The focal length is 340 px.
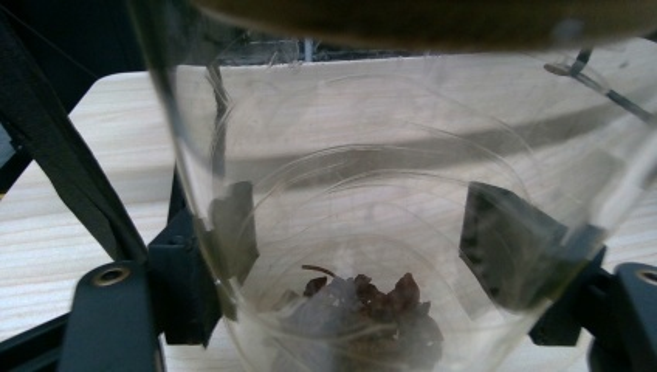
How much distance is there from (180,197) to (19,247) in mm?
86

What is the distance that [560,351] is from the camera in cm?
14.1

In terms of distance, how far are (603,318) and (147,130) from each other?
30.7 centimetres

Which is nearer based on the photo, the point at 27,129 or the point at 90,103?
the point at 27,129

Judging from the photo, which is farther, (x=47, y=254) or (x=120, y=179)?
(x=120, y=179)

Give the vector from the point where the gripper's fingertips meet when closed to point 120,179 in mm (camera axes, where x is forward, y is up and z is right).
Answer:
(118, 12, -154)

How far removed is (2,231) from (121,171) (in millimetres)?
71

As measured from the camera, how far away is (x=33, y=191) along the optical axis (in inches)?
8.64

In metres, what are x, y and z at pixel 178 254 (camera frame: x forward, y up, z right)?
(0.071, -0.015, -0.032)

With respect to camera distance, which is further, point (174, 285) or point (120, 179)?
point (120, 179)

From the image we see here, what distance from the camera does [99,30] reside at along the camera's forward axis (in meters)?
1.26

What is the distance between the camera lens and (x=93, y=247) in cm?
18.5

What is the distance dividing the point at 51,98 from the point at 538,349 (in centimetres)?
19.5

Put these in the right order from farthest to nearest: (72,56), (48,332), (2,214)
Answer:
(72,56)
(2,214)
(48,332)

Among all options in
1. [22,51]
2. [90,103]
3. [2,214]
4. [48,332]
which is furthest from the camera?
[90,103]

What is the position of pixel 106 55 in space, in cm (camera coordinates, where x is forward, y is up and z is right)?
(131.1, 51.6, -87.5)

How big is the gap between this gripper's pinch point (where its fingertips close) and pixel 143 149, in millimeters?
215

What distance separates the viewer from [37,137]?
0.09 m

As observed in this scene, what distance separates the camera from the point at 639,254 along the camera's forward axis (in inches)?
7.60

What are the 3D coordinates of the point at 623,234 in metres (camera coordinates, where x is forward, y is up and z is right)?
(0.205, -0.030, 0.181)

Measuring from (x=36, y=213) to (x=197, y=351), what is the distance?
0.15m

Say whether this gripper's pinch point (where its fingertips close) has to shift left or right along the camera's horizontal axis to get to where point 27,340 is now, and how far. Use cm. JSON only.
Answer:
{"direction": "left", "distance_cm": 6.3}

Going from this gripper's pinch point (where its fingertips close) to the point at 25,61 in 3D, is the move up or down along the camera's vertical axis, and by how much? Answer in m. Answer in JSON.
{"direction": "up", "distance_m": 0.038}

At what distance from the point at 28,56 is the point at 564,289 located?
13.9cm

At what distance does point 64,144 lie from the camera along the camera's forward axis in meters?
0.10

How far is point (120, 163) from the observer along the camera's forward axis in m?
0.24

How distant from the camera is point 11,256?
0.587 ft
